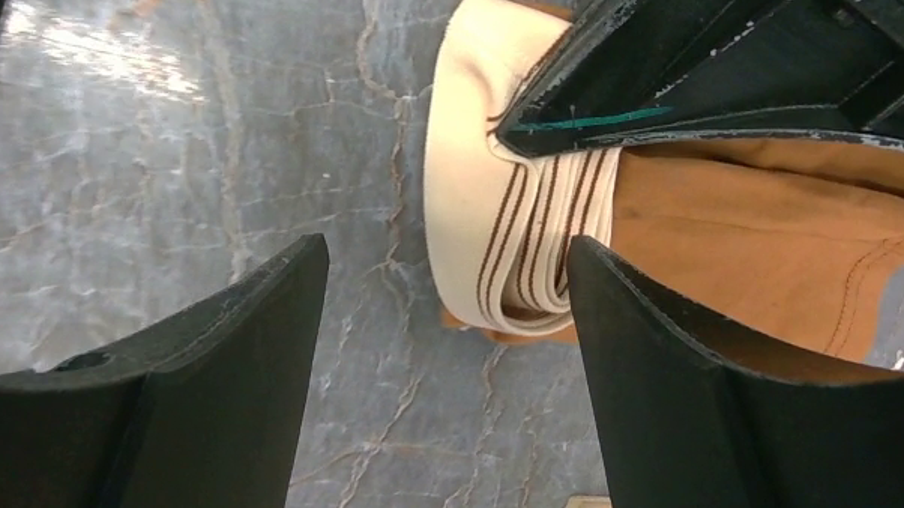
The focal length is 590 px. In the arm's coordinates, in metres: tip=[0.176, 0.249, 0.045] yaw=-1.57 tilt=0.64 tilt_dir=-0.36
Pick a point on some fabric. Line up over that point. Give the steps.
Fabric: pixel (505, 212)
Going straight down, the gripper lands at: (425, 219)
Offset right in the image ≈ 0.020 m
Offset up in the image ≈ 0.004 m
Image right, in the arm's axes = (cos(yaw), sin(yaw)) = (cos(-1.57), sin(-1.57)) = (0.001, -1.000)
Image up, in the arm's axes = (-sin(yaw), cos(yaw)) = (1.000, 0.001)
Move = offset right * image right + offset up * image up = 0.020 * (0.001, -1.000) + 0.004 * (1.000, 0.001) = (0.004, -0.020) m
Target = tip + move = (0.176, 0.249) + (0.004, -0.020) = (0.180, 0.229) m
Length of the move = sqrt(0.004^2 + (-0.020)^2) = 0.02040 m
Lined up before the move (within 0.02 m)? 0.02040 >= 0.02, so no
